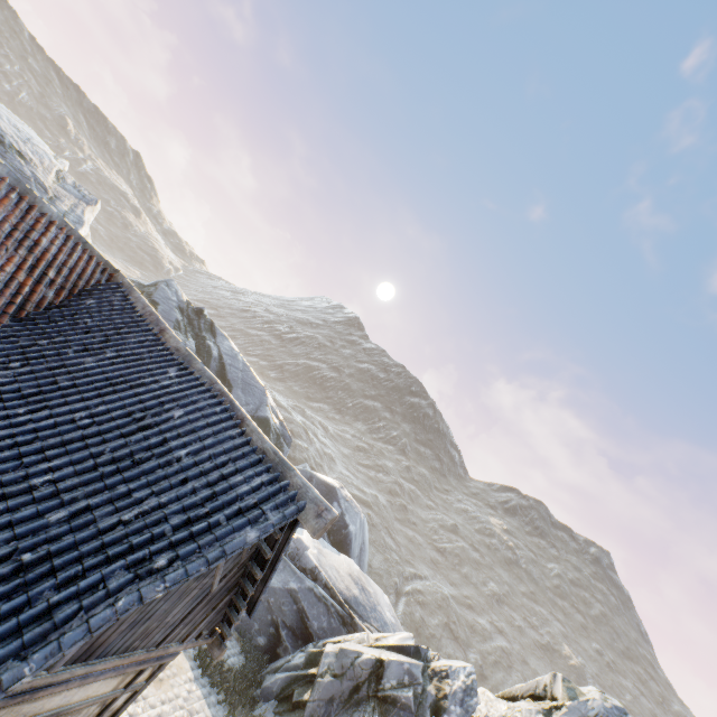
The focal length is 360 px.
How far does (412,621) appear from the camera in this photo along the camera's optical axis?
35.0 metres

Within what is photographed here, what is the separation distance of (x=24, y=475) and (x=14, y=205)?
17.6ft

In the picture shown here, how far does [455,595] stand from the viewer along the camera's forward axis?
47.4 m

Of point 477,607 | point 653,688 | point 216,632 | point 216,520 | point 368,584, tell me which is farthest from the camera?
point 653,688

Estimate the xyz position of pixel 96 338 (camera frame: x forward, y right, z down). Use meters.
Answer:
(6.45, -4.70, -0.35)

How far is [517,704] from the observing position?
10086mm

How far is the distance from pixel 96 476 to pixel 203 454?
1.19 meters

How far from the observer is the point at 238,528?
4.20m

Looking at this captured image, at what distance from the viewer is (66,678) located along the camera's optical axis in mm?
3840

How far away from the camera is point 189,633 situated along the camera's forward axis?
546 cm

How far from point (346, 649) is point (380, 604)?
1058 cm

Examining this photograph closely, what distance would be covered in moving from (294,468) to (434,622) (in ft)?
139

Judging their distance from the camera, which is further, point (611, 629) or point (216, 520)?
point (611, 629)

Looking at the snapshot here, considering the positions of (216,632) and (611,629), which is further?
(611,629)

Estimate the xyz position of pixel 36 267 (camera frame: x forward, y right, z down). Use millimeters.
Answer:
(6707, -6026, -1708)

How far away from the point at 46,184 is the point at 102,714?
77.2 ft

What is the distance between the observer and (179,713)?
8.51 meters

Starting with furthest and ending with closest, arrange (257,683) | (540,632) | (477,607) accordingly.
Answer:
(540,632), (477,607), (257,683)

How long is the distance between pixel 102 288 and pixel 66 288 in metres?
0.68

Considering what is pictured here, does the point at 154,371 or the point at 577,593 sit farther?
the point at 577,593

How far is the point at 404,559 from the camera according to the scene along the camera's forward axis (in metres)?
45.8

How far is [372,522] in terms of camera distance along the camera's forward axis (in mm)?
46125

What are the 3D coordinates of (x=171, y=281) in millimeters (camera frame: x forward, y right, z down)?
(24469, -12731, -5238)
